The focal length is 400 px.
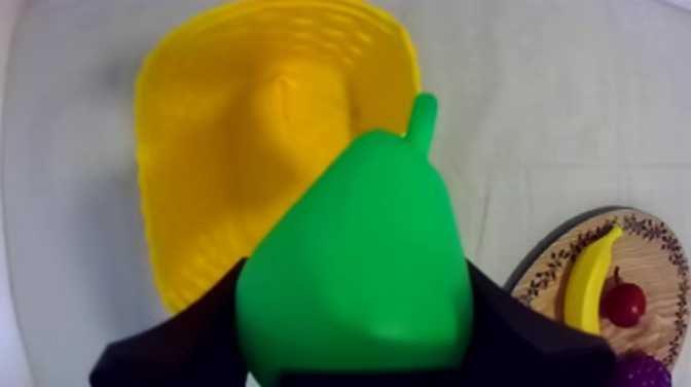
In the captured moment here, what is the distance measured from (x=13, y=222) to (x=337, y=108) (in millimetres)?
391

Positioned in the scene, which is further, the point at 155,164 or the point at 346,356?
the point at 155,164

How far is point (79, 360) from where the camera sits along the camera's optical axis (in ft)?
1.159

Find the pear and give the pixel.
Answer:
(355, 278)

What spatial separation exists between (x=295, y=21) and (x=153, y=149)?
5.28 inches

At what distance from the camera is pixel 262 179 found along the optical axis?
13.68 inches

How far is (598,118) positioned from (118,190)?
1.674 feet

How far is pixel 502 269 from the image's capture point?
0.371 meters

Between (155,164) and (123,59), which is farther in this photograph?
(123,59)

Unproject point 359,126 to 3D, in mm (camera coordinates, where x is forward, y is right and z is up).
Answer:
(346, 13, 61)

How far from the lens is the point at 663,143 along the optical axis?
371 mm

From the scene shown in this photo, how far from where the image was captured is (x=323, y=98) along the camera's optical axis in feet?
1.124

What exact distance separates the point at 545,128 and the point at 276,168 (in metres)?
0.272

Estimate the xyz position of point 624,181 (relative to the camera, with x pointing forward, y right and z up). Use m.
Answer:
(0.371, 0.318, 0.017)

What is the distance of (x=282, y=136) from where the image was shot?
1.130 ft

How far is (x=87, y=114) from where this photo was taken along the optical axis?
0.339 meters

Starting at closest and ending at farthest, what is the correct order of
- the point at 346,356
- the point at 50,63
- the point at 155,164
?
the point at 346,356
the point at 155,164
the point at 50,63

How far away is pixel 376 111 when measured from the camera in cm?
30.6
